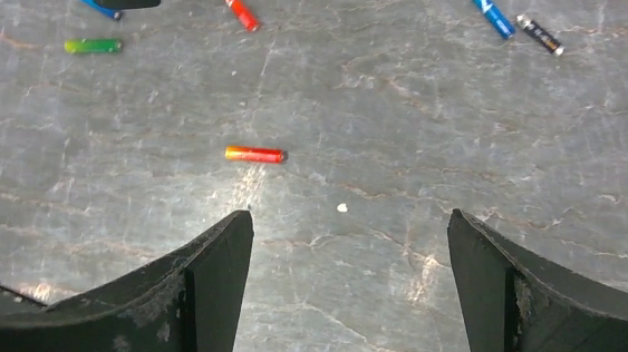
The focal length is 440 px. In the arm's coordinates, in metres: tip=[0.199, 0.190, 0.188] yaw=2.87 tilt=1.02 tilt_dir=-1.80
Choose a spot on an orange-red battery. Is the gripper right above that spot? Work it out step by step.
Orange-red battery: pixel (241, 11)
Spot straight below the gripper: (368, 226)
Offset right in the image ≈ -0.096 m
Offset up in the image ≈ 0.165 m
Image right, in the arm's axes = (cos(yaw), sin(yaw)) = (cos(2.87), sin(2.87)) = (-0.963, 0.268)
Image up, in the arm's axes = (-sin(yaw), cos(yaw)) = (-0.268, -0.963)
Move = offset right * image right + offset up * image up = -0.096 * (-0.963, 0.268) + 0.165 * (-0.268, -0.963) = (0.048, -0.185) m
New position = tip + move = (0.199, 0.190) + (0.048, -0.185) = (0.247, 0.005) m
Length of the move = sqrt(0.048^2 + (-0.185)^2) = 0.191 m
Lined up (within 0.02 m)? 0.191 >= 0.02, so no
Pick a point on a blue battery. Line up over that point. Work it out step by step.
Blue battery: pixel (484, 3)
Spot straight below the gripper: (368, 226)
Offset right in the image ≈ 0.091 m
Offset up in the image ≈ 0.165 m
Image right, in the arm's axes = (cos(yaw), sin(yaw)) = (cos(2.87), sin(2.87)) = (-0.963, 0.268)
Image up, in the arm's axes = (-sin(yaw), cos(yaw)) = (-0.268, -0.963)
Move = offset right * image right + offset up * image up = 0.091 * (-0.963, 0.268) + 0.165 * (-0.268, -0.963) = (-0.132, -0.135) m
New position = tip + move = (0.199, 0.190) + (-0.132, -0.135) = (0.067, 0.055) m
Length of the move = sqrt((-0.132)^2 + (-0.135)^2) = 0.189 m
Lined up already (within 0.02 m)? 0.189 >= 0.02, so no
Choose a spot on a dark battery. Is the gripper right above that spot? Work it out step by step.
Dark battery: pixel (529, 26)
Spot straight below the gripper: (368, 226)
Offset right in the image ≈ 0.124 m
Offset up in the image ≈ 0.148 m
Image right, in the arm's axes = (cos(yaw), sin(yaw)) = (cos(2.87), sin(2.87)) = (-0.963, 0.268)
Image up, in the arm's axes = (-sin(yaw), cos(yaw)) = (-0.268, -0.963)
Move = offset right * image right + offset up * image up = 0.124 * (-0.963, 0.268) + 0.148 * (-0.268, -0.963) = (-0.159, -0.109) m
New position = tip + move = (0.199, 0.190) + (-0.159, -0.109) = (0.040, 0.081) m
Length of the move = sqrt((-0.159)^2 + (-0.109)^2) = 0.193 m
Lined up (within 0.02 m)? 0.193 >= 0.02, so no
